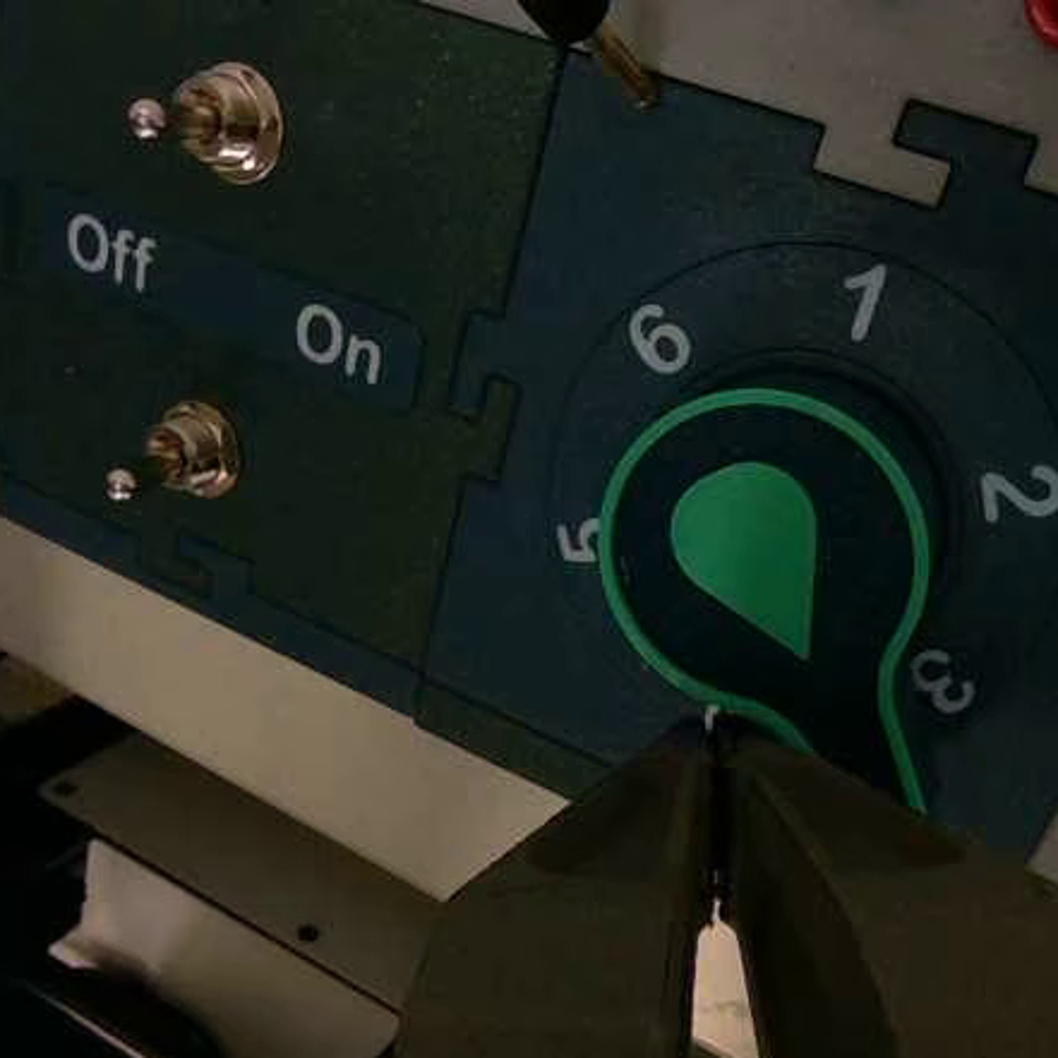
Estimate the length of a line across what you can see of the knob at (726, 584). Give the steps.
Actual span ≈ 4.1 cm
Edge pixels: (602, 579), (928, 594)
Span in the image = √((928 − 602)² + (594 − 579)²) = 326 px
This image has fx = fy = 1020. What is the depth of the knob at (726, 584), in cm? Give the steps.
Depth = focal length × actual span ÷ span in the image = 1020 × 4.1 ÷ 326 = 12.8 cm
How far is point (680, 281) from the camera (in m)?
0.140
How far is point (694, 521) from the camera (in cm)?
12.7
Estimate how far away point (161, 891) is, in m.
0.465
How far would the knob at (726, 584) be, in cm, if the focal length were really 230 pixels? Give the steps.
Depth = focal length × actual span ÷ span in the image = 230 × 4.1 ÷ 326 = 2.9 cm
